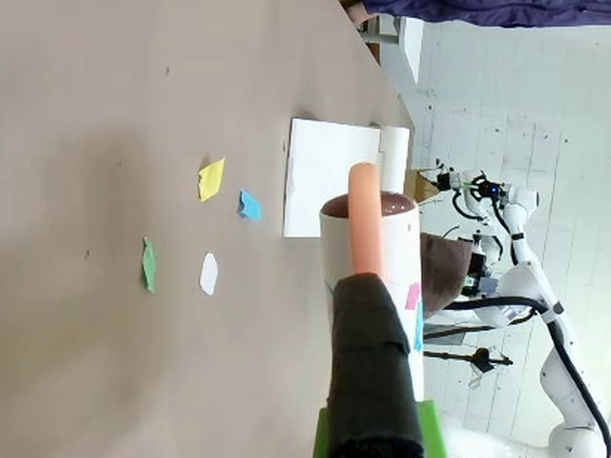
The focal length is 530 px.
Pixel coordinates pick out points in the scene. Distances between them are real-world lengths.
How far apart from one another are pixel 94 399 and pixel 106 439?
0.95 inches

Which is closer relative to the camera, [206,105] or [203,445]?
[206,105]

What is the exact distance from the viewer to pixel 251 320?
412 mm

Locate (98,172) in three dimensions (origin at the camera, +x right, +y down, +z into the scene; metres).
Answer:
(-0.084, -0.024, 0.208)

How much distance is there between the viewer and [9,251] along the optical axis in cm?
16.1

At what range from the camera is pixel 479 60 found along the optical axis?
3.951m

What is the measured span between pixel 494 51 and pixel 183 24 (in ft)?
13.688

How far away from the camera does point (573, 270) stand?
3822 millimetres

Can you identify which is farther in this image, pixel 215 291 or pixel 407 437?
pixel 215 291

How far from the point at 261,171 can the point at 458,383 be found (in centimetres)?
386.7

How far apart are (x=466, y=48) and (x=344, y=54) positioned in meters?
3.768

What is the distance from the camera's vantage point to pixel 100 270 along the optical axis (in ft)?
0.702

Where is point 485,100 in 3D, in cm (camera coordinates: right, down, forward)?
(137.9, -104.5, 396.8)

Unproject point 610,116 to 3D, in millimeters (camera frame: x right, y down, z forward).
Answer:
(2338, -958, 3672)

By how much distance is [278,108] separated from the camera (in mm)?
416

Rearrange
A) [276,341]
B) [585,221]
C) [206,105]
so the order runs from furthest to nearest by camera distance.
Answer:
[585,221] > [276,341] > [206,105]

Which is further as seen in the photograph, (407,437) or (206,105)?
(206,105)

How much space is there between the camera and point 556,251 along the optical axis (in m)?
3.859

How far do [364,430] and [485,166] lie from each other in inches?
164.85

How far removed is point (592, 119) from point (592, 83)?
0.292 meters

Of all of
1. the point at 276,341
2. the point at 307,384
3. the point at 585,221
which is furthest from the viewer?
the point at 585,221

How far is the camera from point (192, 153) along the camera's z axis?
0.286 metres

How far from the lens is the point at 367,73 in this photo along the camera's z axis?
2.578ft
